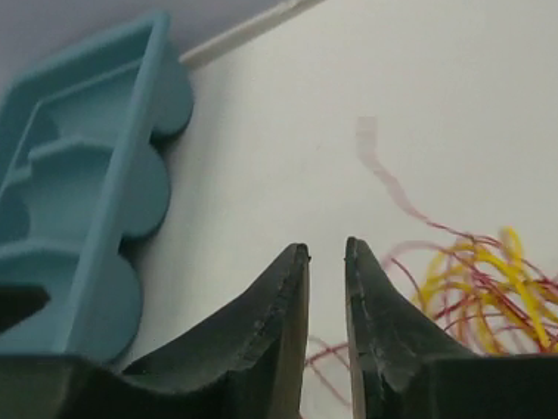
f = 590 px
Prompt: Which one is more in the foreground, pixel (143, 21) or pixel (549, 196)?
Response: pixel (549, 196)

Prompt: what is distance of pixel (387, 25) to the camera
Answer in cm.
Response: 55.7 centimeters

Prompt: Range to pixel (183, 145), in cm?
Response: 66.5 centimeters

Prompt: Of pixel (391, 312) and pixel (297, 375), which is a longer way from the camera?
Response: pixel (297, 375)

Prompt: Compute the depth of pixel (259, 44) in camera coordinates. Answer in cm.
Response: 66.8 centimeters

